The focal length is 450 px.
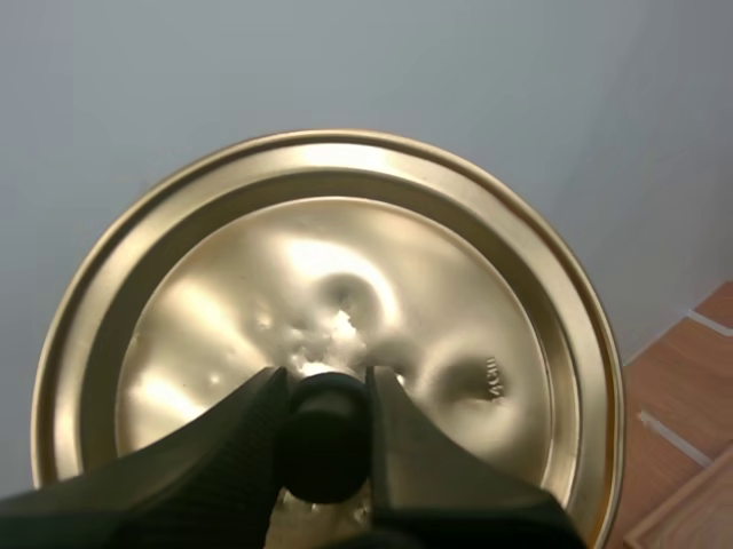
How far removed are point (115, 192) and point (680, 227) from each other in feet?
1.936

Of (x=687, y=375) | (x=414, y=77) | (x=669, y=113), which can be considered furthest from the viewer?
(x=687, y=375)

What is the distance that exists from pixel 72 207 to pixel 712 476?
0.623m

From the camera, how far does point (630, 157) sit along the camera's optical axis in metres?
0.445

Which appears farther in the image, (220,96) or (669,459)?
(669,459)

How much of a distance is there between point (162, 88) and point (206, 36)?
0.041 meters

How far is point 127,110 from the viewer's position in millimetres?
257

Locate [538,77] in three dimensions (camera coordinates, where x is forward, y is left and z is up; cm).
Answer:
(36.2, -13.5, 15.9)

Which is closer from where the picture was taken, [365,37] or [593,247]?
[365,37]

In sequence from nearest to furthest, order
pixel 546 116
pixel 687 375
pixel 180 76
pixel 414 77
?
pixel 180 76
pixel 414 77
pixel 546 116
pixel 687 375

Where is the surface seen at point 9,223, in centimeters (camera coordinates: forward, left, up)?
(25.5, 21.1, 2.8)

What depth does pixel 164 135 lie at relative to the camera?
0.881ft

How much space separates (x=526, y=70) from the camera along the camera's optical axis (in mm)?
355

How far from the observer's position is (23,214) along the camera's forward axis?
25.6cm

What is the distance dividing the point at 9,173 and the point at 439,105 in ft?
0.907

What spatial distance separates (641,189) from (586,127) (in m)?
0.122

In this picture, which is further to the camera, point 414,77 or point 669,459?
point 669,459

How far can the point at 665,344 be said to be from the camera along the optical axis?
602 mm

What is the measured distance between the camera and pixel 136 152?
0.266 m

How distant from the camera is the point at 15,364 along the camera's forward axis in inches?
11.23

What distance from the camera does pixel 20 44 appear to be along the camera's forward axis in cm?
23.6

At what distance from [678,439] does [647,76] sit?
1.333 feet

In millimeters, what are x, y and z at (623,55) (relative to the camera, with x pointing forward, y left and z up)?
(390, -221, 192)
